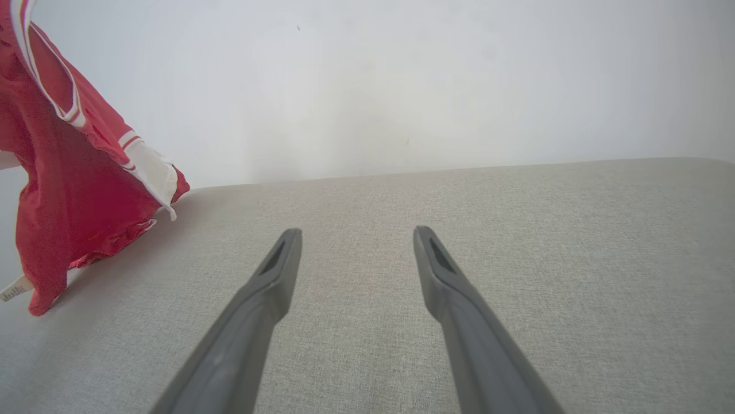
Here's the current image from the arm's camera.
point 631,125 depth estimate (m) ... 0.497
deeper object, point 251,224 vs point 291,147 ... point 291,147
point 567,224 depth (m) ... 0.290
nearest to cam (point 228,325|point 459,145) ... point 228,325
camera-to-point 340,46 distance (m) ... 0.547
